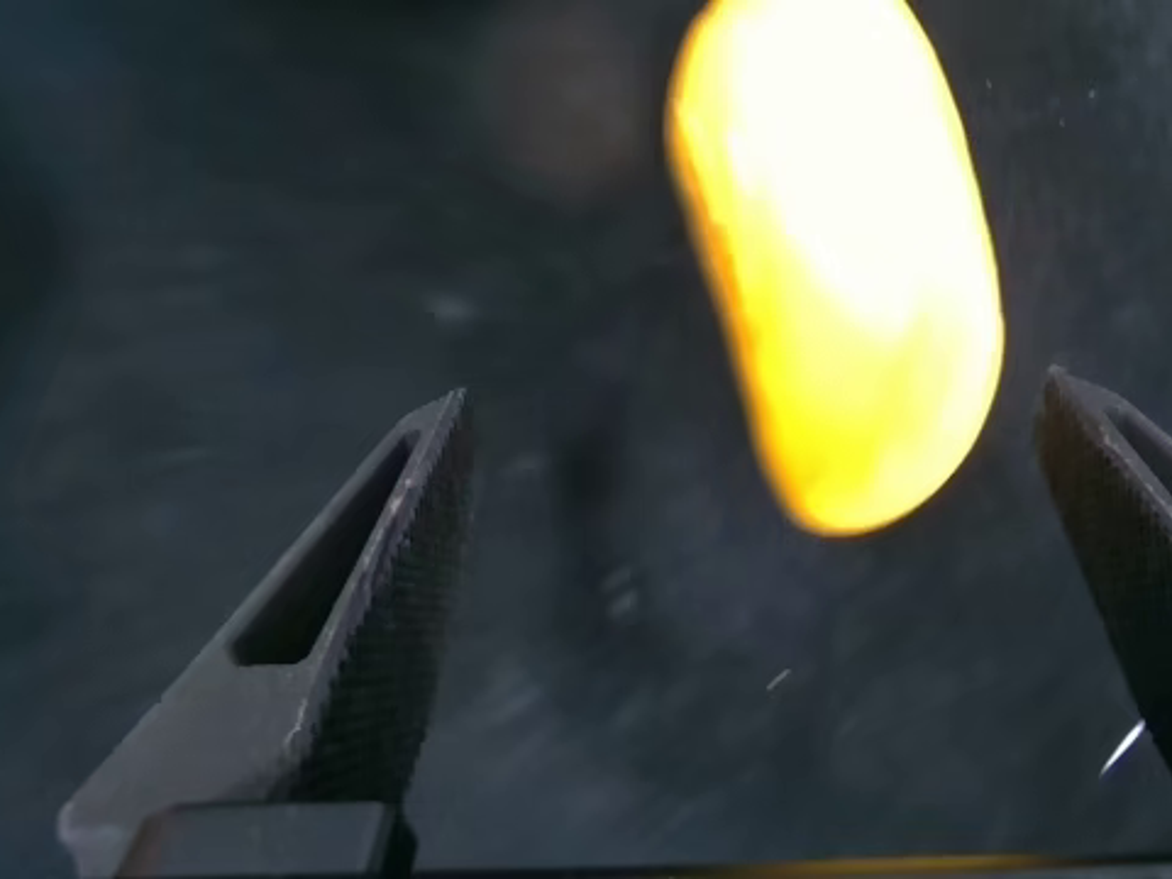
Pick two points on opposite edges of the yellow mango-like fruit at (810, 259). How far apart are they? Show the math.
True size ≈ 5.5 cm
Edge pixels: (711, 290), (980, 208)
Apparent size = √((980 - 711)² + (290 - 208)²) = 281 px
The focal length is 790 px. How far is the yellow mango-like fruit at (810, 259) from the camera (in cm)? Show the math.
Distance = focal length × true size / apparent size = 790 × 5.5 / 281 = 15.5 cm
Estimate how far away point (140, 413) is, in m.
0.148
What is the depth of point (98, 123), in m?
0.150
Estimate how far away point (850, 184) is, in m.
0.147
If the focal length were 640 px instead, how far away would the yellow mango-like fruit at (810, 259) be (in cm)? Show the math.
Distance = focal length × true size / apparent size = 640 × 5.5 / 281 = 12.5 cm
